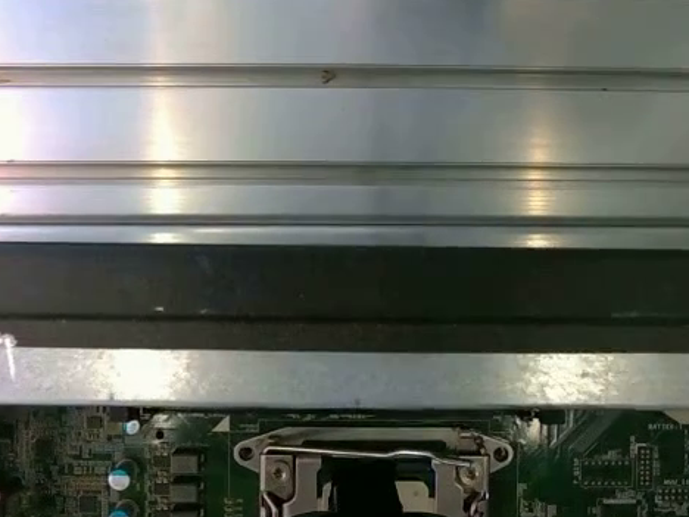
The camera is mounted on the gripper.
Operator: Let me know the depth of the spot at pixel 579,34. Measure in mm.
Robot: It's about 245 mm away.
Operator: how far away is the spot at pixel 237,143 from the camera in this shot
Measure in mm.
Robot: The spot at pixel 237,143 sits about 243 mm away.
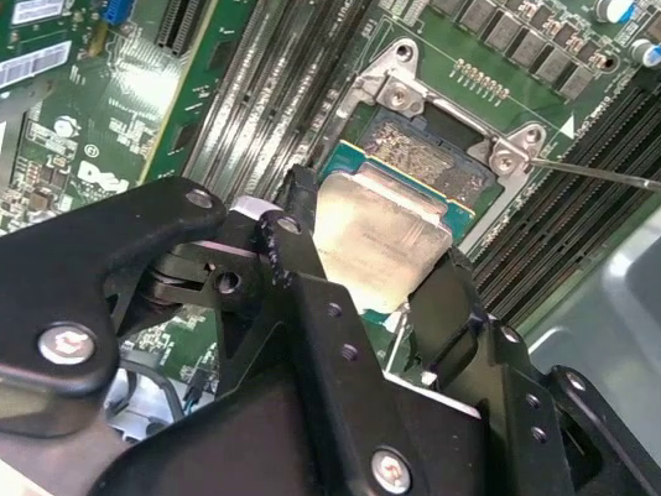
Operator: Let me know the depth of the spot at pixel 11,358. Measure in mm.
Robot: It's about 55 mm away.
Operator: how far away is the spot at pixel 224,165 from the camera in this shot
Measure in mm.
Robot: The spot at pixel 224,165 sits about 185 mm away.
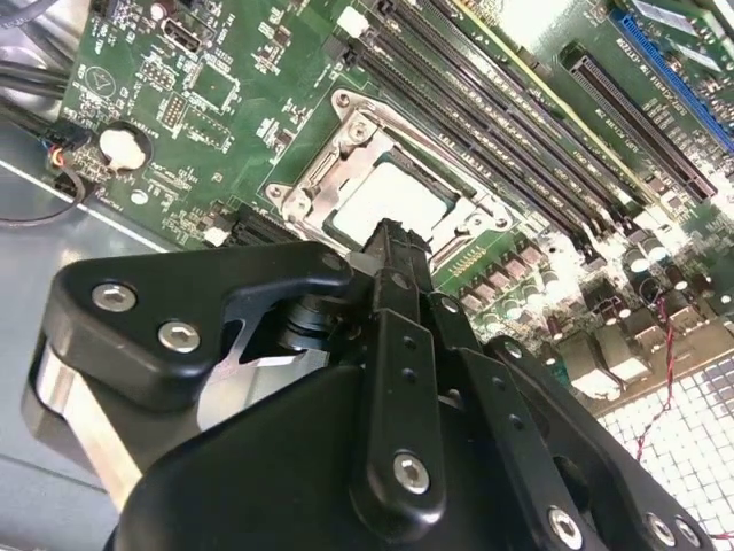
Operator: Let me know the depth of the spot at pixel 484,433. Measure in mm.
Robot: It's about 79 mm away.
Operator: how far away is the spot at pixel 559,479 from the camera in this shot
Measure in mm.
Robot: The spot at pixel 559,479 sits about 73 mm away.
